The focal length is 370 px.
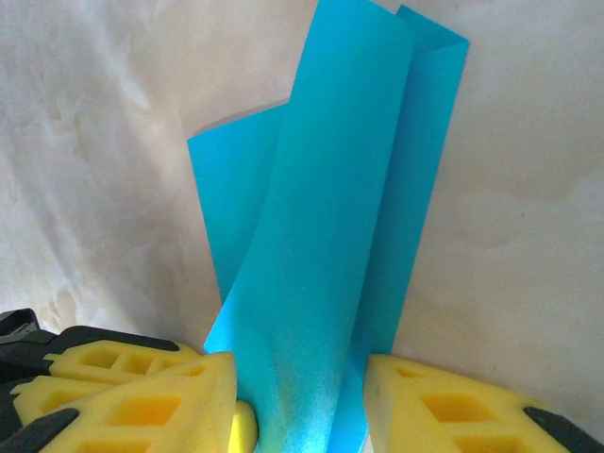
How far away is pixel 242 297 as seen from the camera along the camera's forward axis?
9.7 centimetres

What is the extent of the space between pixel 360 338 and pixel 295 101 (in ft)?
0.180

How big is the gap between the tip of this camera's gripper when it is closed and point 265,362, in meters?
0.010

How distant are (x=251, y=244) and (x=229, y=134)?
0.106ft

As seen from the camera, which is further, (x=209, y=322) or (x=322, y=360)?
(x=209, y=322)

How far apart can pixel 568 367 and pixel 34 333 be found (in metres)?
0.150

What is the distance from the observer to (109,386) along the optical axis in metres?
0.108

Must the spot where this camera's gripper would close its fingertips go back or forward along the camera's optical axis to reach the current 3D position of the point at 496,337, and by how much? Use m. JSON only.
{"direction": "back", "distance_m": 0.020}

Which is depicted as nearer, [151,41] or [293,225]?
[293,225]

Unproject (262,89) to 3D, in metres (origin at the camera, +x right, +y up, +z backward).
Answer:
(-0.010, 0.037, -0.096)

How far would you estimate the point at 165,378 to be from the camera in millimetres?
75

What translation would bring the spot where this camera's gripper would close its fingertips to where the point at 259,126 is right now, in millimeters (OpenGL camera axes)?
(-12, 63, -4)

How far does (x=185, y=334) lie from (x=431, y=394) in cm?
9.8

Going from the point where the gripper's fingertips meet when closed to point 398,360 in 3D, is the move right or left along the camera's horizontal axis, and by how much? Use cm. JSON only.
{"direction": "right", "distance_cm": 2.1}

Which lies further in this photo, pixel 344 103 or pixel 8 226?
pixel 8 226

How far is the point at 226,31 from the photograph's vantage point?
9.9 cm

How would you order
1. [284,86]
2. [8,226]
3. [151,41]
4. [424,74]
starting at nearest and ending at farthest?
[424,74]
[284,86]
[151,41]
[8,226]

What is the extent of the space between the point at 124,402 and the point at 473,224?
74 millimetres

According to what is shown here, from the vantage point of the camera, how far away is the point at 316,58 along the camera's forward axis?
2.88 inches

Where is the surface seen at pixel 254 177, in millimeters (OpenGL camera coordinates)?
(-13, 14, -102)

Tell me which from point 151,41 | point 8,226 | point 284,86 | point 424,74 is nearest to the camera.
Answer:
point 424,74

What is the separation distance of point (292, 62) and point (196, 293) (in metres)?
0.082

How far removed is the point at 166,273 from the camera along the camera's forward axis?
0.139 metres

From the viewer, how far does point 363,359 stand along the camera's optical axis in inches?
3.48

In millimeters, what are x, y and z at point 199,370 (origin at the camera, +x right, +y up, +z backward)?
(-23, -31, -81)

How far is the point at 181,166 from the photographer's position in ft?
0.399

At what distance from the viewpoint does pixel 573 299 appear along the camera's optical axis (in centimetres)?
6.5
